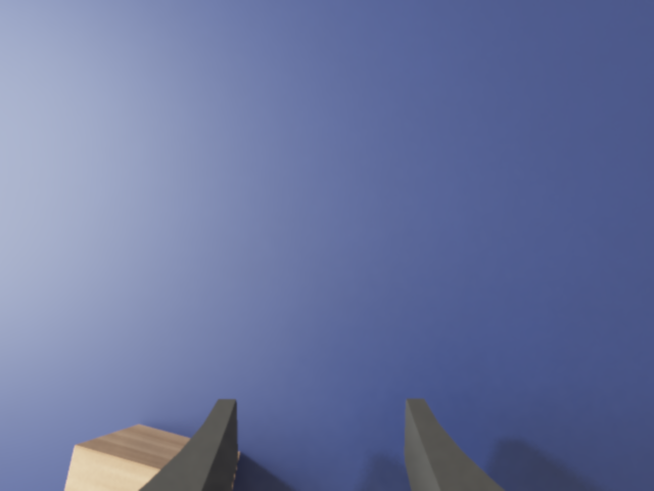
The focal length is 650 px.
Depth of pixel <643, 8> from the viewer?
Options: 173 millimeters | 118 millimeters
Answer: 173 millimeters
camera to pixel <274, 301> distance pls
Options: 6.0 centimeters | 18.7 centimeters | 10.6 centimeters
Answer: 18.7 centimeters
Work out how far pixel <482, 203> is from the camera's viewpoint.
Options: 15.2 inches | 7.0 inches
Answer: 7.0 inches
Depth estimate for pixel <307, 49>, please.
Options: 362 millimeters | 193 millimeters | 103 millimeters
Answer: 193 millimeters
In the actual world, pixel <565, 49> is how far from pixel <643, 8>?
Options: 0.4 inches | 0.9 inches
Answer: 0.9 inches
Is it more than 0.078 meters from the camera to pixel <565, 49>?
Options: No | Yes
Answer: Yes
